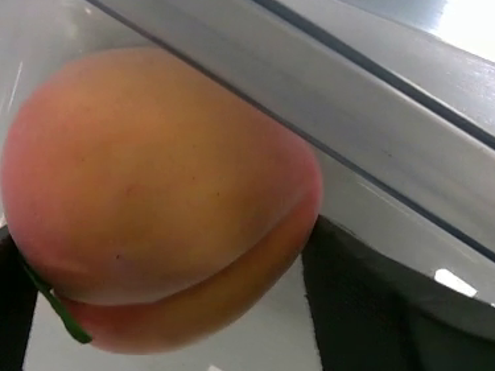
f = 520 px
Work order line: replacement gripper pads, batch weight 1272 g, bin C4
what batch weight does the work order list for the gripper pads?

1272 g

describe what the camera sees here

A close-up of a pinkish-orange peach on a pale surface, with a grey metallic bar running diagonally across the upper right and dark gripper-like parts at the lower edges.

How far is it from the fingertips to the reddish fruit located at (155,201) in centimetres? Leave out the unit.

4.3

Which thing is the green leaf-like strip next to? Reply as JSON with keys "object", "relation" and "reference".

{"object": "green leaf-like strip", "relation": "next to", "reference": "peach"}

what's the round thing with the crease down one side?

a peach, real or fake

